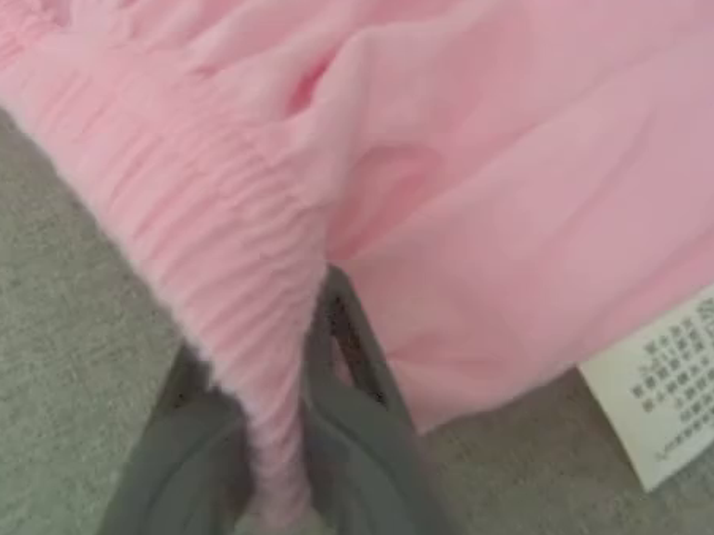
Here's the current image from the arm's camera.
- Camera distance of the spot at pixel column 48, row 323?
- The spot at pixel column 48, row 323 sits about 14.0 cm away.
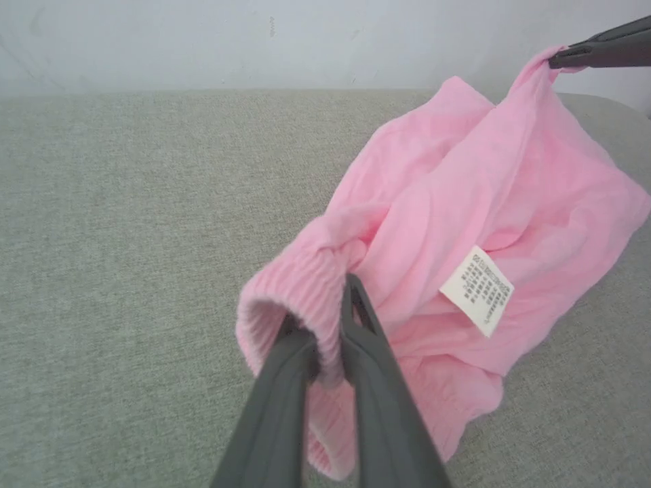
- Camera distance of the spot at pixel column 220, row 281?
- The spot at pixel column 220, row 281 sits about 16.4 cm away.
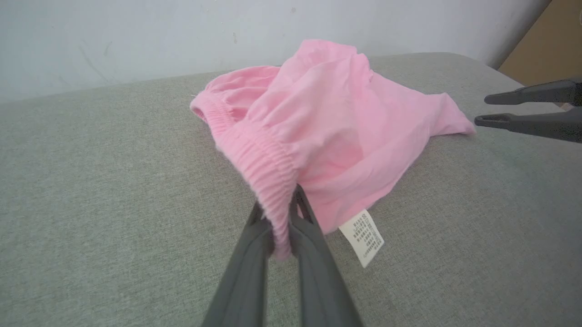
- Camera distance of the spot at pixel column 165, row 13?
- The spot at pixel column 165, row 13 sits about 37.7 cm away.
